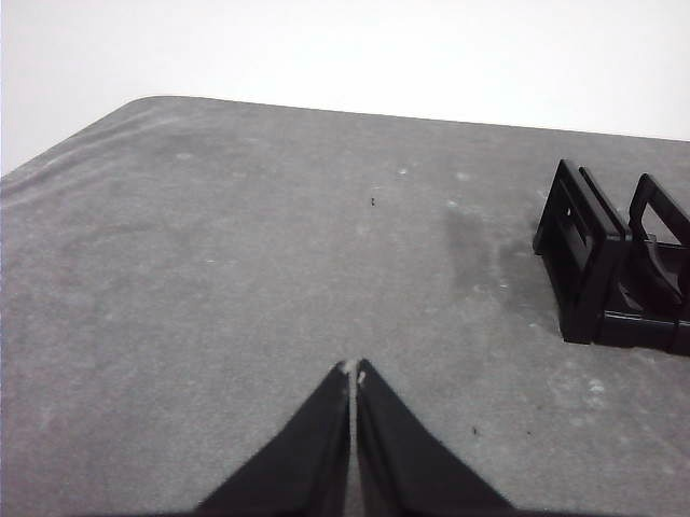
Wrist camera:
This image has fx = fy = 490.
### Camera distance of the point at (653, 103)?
67.1 centimetres.

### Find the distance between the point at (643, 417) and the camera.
27.0 centimetres.

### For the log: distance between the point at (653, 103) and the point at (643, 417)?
56.0 centimetres.

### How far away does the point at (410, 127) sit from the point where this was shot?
67.3 centimetres.

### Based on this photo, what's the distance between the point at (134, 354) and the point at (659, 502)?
28.2 centimetres.

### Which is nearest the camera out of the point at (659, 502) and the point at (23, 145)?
The point at (659, 502).

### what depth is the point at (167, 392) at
26.4 centimetres.

